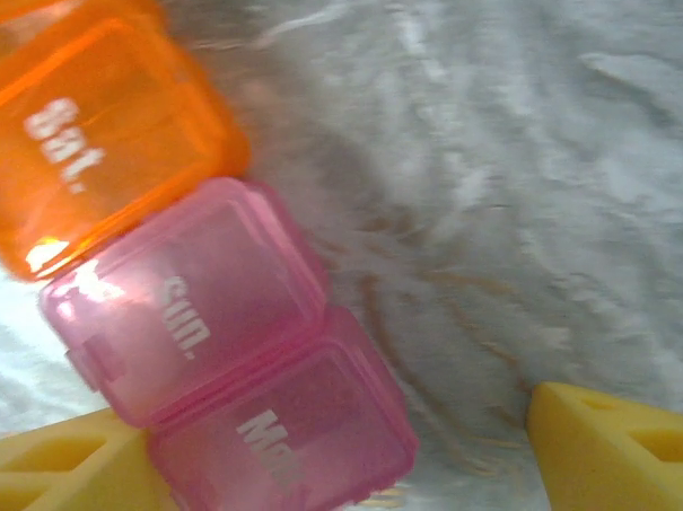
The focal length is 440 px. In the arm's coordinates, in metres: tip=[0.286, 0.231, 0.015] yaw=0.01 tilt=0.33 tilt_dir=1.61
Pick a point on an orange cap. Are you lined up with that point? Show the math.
Orange cap: at (115, 124)
Spot straight below the gripper: (366, 407)
Offset right in the image ≈ -0.035 m
Offset up in the image ≈ 0.056 m
Image right, in the arm's axes = (cos(yaw), sin(yaw)) = (cos(0.01), sin(0.01)) = (1.000, 0.010)
Image up, in the arm's axes = (-sin(yaw), cos(yaw)) = (-0.010, 1.000)
Move = offset right * image right + offset up * image up = -0.035 * (1.000, 0.010) + 0.056 * (-0.010, 1.000) = (-0.036, 0.056) m
Goal = tip + move = (0.286, 0.231) + (-0.036, 0.056) = (0.250, 0.287) m
Length of the move = sqrt((-0.036)^2 + 0.056^2) = 0.067 m
Lined up (within 0.02 m)? 0.067 >= 0.02, so no
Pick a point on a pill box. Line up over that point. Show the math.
Pill box: at (213, 290)
Spot straight below the gripper: (366, 407)
Offset right in the image ≈ -0.022 m
Offset up in the image ≈ 0.032 m
Image right, in the arm's axes = (cos(yaw), sin(yaw)) = (cos(0.01), sin(0.01)) = (1.000, 0.010)
Image up, in the arm's axes = (-sin(yaw), cos(yaw)) = (-0.010, 1.000)
Move = offset right * image right + offset up * image up = -0.022 * (1.000, 0.010) + 0.032 * (-0.010, 1.000) = (-0.022, 0.032) m
Goal = tip + move = (0.286, 0.231) + (-0.022, 0.032) = (0.264, 0.263) m
Length of the move = sqrt((-0.022)^2 + 0.032^2) = 0.039 m
Lined up before the move (within 0.02 m)? 0.039 >= 0.02, so no
